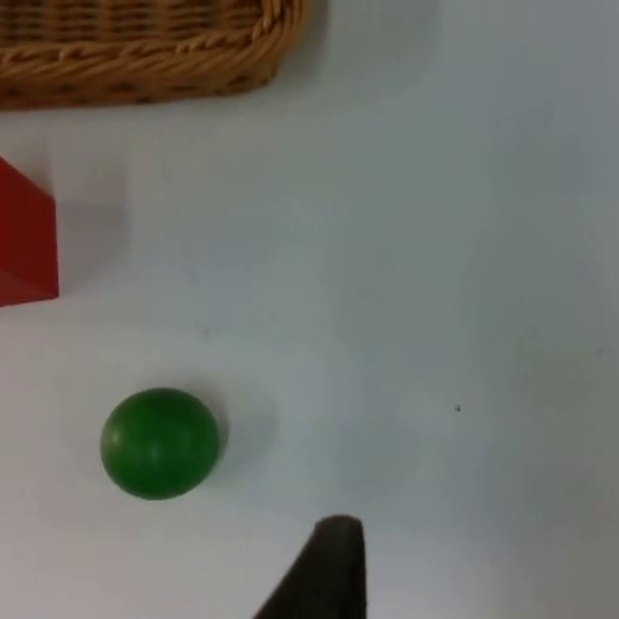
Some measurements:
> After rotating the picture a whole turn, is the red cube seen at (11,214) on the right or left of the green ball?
left
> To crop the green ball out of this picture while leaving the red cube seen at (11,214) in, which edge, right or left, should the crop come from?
right
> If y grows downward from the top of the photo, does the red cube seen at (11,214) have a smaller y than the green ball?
yes
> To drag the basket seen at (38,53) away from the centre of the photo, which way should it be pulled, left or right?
left
